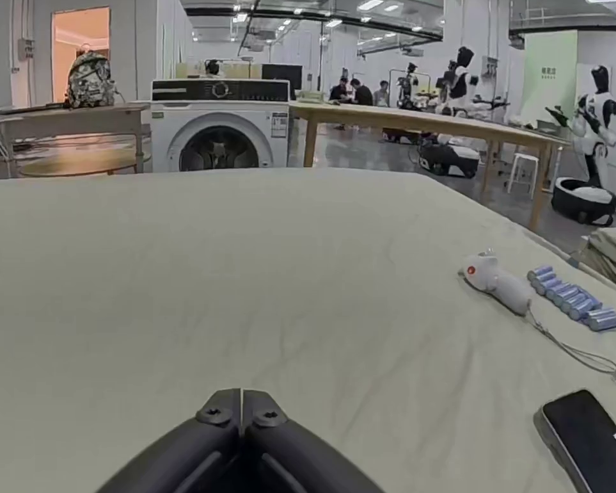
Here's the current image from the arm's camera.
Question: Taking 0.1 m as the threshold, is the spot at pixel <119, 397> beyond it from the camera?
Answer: yes

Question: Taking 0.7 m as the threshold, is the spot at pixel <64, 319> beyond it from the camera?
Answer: no

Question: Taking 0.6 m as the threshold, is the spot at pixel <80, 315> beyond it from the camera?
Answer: no

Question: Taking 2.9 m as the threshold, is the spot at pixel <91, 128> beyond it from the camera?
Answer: no

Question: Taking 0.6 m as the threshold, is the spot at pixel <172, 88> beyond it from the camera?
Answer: yes

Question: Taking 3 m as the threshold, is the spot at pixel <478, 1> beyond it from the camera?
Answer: yes

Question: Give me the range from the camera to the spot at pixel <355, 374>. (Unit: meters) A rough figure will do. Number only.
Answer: 0.33

